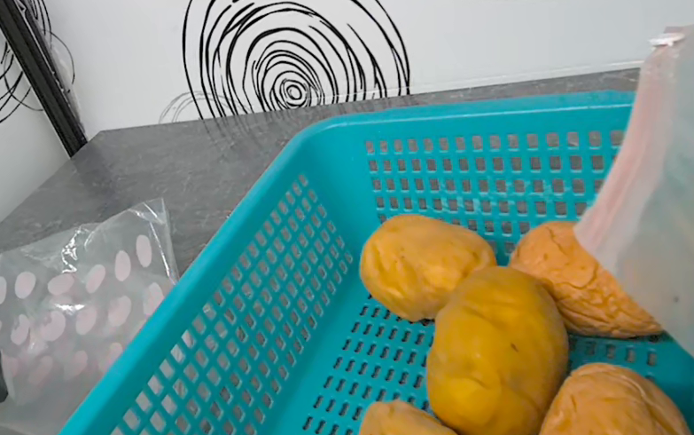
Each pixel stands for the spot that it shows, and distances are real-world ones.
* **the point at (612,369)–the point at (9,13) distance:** 881 millimeters.
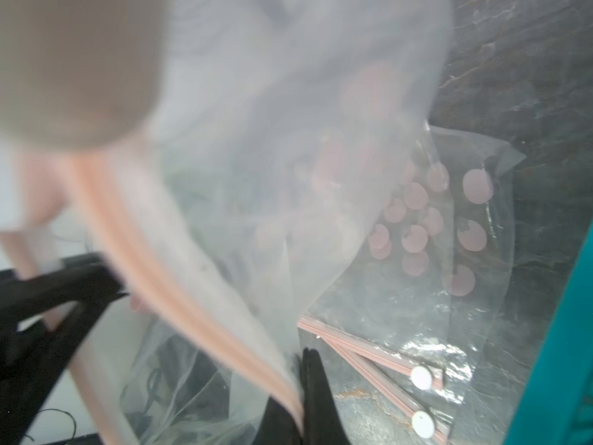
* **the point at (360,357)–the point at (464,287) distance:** 112 millimeters.
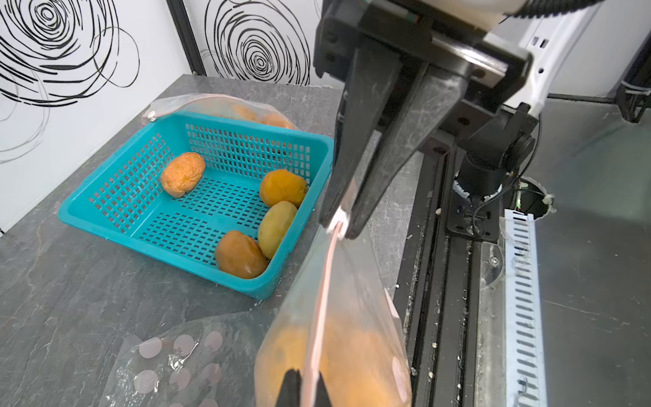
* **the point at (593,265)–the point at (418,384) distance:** 288 millimeters.
